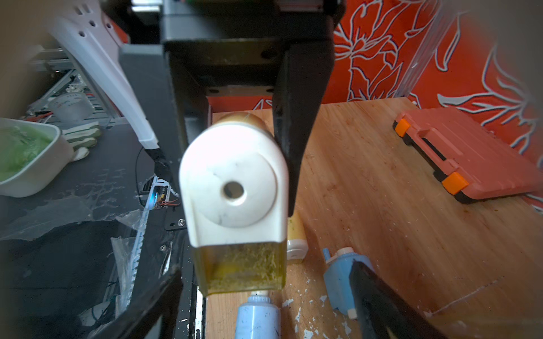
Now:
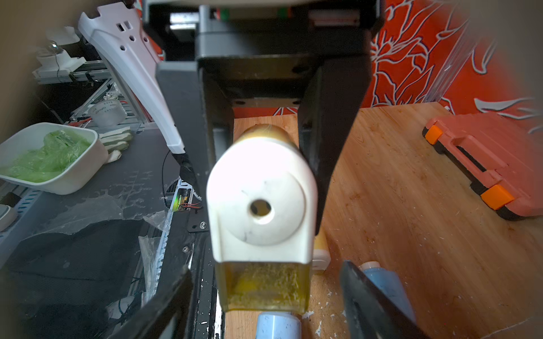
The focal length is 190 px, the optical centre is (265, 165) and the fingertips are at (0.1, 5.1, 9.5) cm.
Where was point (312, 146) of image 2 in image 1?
[283, 130]
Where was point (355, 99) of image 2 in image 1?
[320, 83]
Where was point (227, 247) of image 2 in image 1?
[202, 231]
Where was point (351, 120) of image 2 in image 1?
[317, 104]
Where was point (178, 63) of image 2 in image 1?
[142, 47]
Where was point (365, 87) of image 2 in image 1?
[328, 72]
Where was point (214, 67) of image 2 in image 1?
[182, 52]
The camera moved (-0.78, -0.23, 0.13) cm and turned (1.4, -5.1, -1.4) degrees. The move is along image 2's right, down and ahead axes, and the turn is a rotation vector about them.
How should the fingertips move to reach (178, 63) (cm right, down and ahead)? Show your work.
In image 1: (142, 47)
Lens distortion: small
With the camera's turn undone = (142, 47) rotated by (-1.4, 5.1, 1.4) degrees = (169, 56)
Disparity in x = 169 - 178 = -9 px, too small to triangulate
Depth by eye: about 7.7 cm
Right of the camera: about -3.5 cm
Down from the camera: about -3.8 cm
Offset = (right, down, depth) - fingertips = (-3.5, -3.8, 7.7) - (0.1, 5.1, 9.5) = (-3.6, -8.9, -1.8) cm
Would the fingertips close on that exact spot? no
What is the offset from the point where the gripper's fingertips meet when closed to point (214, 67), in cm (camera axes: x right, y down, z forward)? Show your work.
In image 1: (182, 52)
Lens distortion: small
With the camera's turn undone = (182, 52) rotated by (-1.4, 5.1, 1.4) degrees = (205, 60)
Disparity in x = 205 - 214 = -9 px, too small to triangulate
Depth by eye: about 8.0 cm
Right of the camera: about -2.1 cm
Down from the camera: about -3.8 cm
Offset = (right, down, depth) - fingertips = (-2.1, -3.8, 8.0) - (0.1, 5.1, 9.5) = (-2.2, -8.9, -1.5) cm
Would the fingertips close on that exact spot? no
